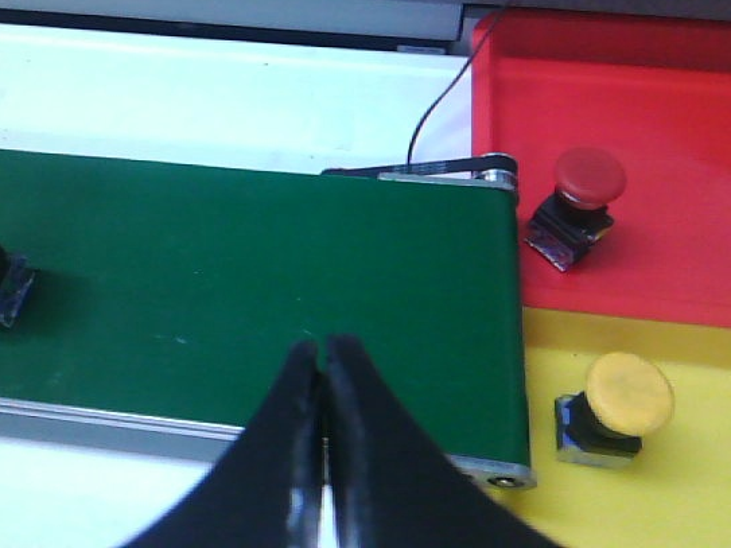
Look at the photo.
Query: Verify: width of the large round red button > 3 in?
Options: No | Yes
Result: No
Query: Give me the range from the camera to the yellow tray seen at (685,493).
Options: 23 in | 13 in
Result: 13 in
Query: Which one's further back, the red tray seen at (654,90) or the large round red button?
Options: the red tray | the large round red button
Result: the red tray
